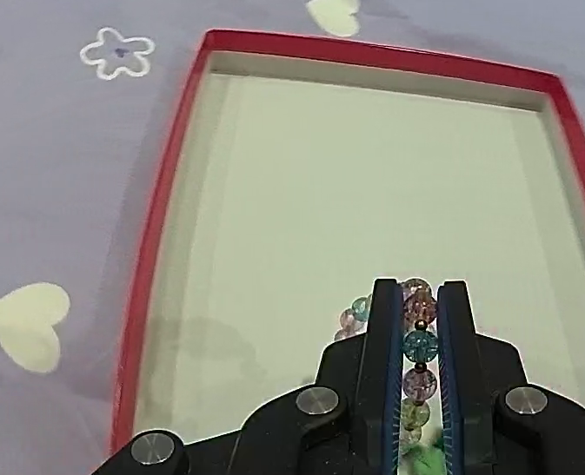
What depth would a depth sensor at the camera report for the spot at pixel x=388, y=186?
26.1 cm

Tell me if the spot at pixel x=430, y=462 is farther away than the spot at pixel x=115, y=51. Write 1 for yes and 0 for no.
0

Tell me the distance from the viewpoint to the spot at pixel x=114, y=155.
24.7 cm

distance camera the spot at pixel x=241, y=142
26.6 cm

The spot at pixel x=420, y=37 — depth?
32.5 cm

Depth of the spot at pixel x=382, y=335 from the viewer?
9.9 cm

